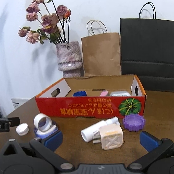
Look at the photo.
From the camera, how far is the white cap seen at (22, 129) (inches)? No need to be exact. Roughly 11 in from the viewpoint.
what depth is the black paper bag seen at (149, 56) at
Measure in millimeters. Maybe 447 mm.
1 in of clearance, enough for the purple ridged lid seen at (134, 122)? No.
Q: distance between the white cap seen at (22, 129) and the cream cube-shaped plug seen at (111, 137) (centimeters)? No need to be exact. Around 26 cm.
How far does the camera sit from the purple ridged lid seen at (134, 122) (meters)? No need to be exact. Roughly 0.28 m.
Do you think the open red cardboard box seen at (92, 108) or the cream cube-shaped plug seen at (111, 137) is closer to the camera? Closer: the cream cube-shaped plug
